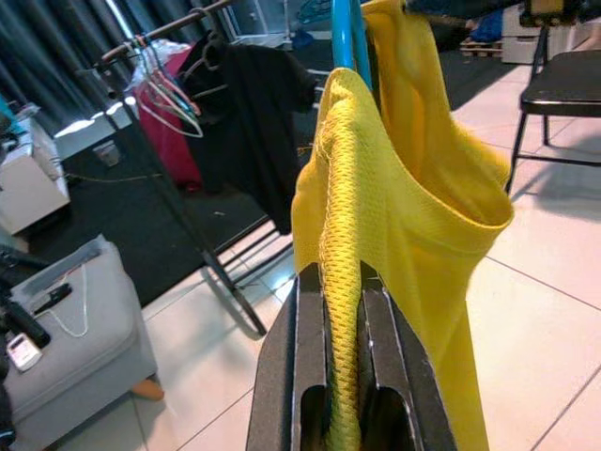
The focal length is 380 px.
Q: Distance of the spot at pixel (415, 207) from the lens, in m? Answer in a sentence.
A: The camera is separated from the spot at pixel (415, 207) by 0.150 metres.
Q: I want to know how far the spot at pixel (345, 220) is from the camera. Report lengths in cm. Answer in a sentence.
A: Seen from the camera, the spot at pixel (345, 220) lies at a depth of 9.2 centimetres.
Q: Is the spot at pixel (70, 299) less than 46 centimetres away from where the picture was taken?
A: no
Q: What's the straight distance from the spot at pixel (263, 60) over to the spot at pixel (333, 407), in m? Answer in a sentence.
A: The direct distance between the spot at pixel (263, 60) and the spot at pixel (333, 407) works out to 0.965 metres.
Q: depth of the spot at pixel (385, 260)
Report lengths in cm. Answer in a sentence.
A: The spot at pixel (385, 260) has a depth from the camera of 10.7 centimetres.
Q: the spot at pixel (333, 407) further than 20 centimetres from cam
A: no
